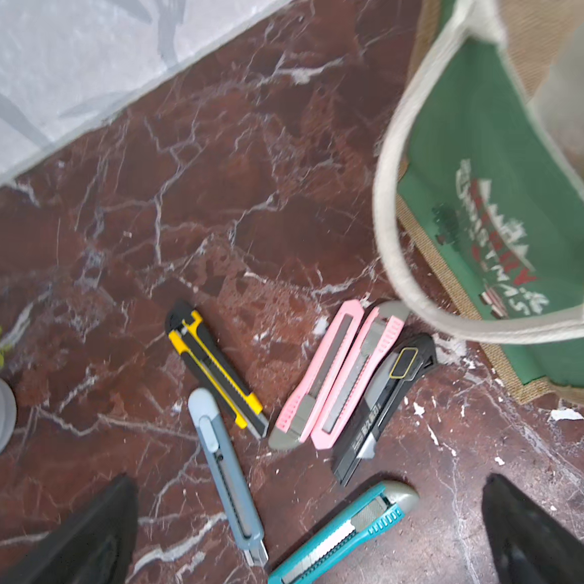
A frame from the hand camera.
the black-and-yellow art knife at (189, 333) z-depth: 35.7 cm.
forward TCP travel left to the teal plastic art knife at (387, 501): 13.6 cm.
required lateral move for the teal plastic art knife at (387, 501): Right.
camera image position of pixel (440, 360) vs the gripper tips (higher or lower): Higher.
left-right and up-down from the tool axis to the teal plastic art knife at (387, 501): 6.8 cm right; 20.3 cm down.
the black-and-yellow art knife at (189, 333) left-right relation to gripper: Left.
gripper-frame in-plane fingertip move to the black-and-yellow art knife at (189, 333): 13.0 cm left; 10.1 cm down.
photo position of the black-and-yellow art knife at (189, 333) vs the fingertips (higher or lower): Higher.
